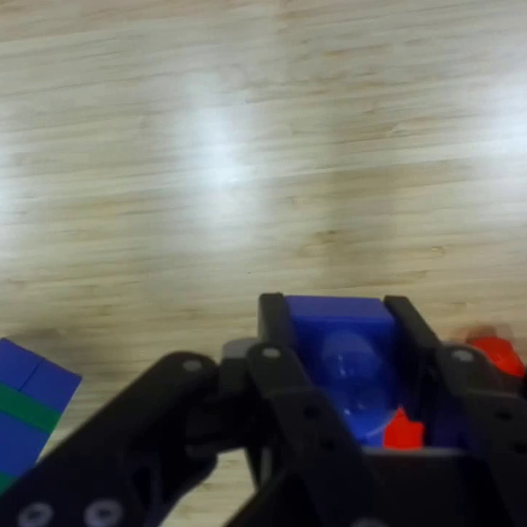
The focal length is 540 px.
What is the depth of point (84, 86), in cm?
29.1
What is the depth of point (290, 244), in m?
0.324
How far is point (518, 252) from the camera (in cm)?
31.6
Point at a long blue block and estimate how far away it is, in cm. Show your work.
Pixel: (50, 386)
Edges: (33, 374), (72, 395)
Size in pixels = sqrt((72 - 33)^2 + (395 - 374)^2) = 44 px
True size ≈ 3.0 cm
Distance = focal length * true size / size in pixels = 540 * 3.0 / 44 = 36.8 cm
